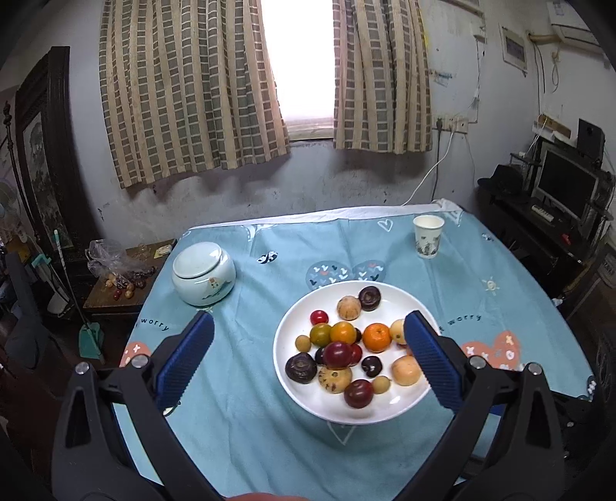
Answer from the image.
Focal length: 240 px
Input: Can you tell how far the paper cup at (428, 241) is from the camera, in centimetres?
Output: Estimated at 46.9cm.
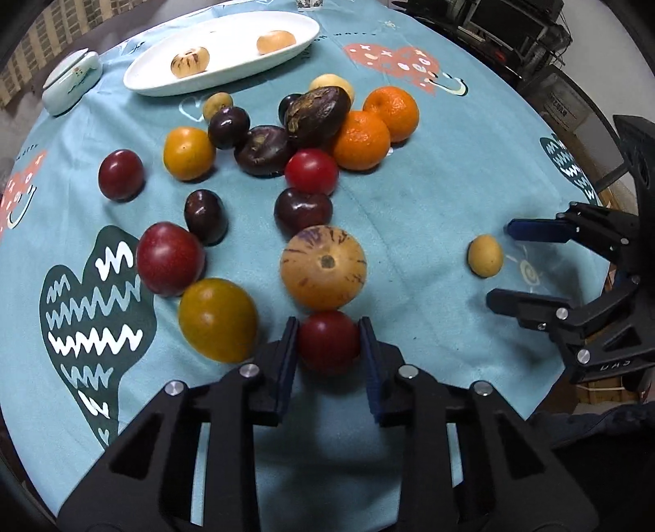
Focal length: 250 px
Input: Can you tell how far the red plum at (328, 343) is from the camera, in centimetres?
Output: Estimated at 10.4cm.
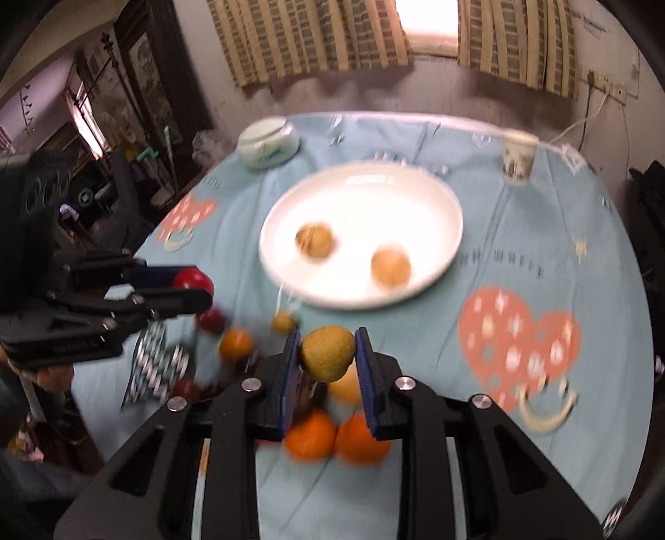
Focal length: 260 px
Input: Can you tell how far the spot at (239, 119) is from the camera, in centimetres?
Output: Estimated at 127.1cm.
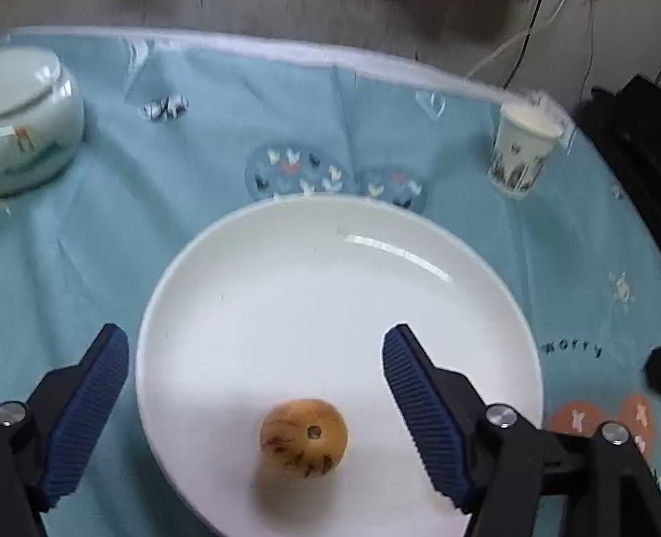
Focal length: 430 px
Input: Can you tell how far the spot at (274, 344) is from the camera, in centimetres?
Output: Estimated at 26.4cm.
